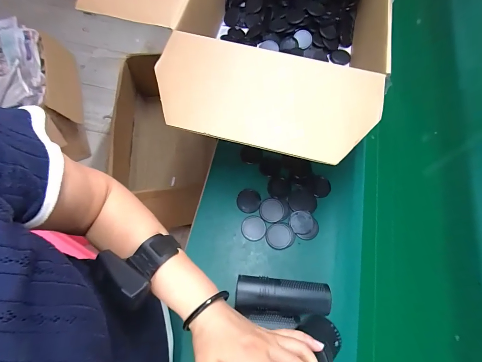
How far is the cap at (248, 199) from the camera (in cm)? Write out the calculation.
Opposite edges: (248, 188), (248, 213)
Physical span ≈ 5.4 cm
Span in pixels = 213 − 188 = 25 px
Focal length ≈ 280 px
Depth = focal length × physical span ÷ span in pixels = 280 × 5.4 ÷ 25 = 60.5 cm
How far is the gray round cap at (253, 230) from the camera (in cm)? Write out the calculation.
Opposite edges: (253, 215), (253, 241)
Physical span ≈ 5.3 cm
Span in pixels = 241 − 215 = 26 px
Depth = focal length × physical span ÷ span in pixels = 280 × 5.3 ÷ 26 = 57.1 cm
